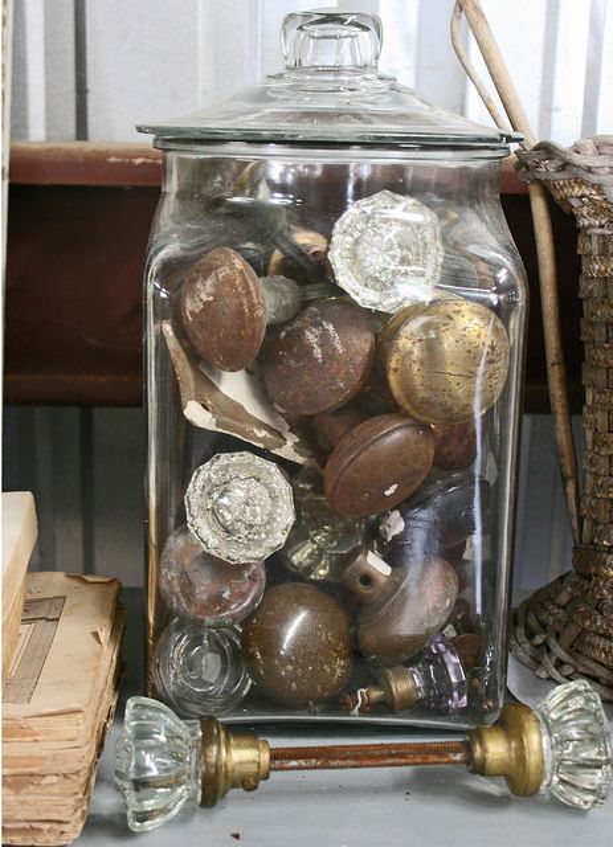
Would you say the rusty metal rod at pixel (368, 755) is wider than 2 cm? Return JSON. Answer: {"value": false}
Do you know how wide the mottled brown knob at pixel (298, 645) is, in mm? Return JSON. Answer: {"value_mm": 55}
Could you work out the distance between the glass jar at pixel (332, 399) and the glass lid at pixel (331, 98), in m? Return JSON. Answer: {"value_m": 0.141}
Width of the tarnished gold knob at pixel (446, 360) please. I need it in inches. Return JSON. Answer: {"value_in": 2.2}
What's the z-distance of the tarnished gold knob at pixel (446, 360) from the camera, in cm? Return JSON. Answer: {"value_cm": 71.0}
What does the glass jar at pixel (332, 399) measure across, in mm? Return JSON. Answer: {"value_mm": 165}
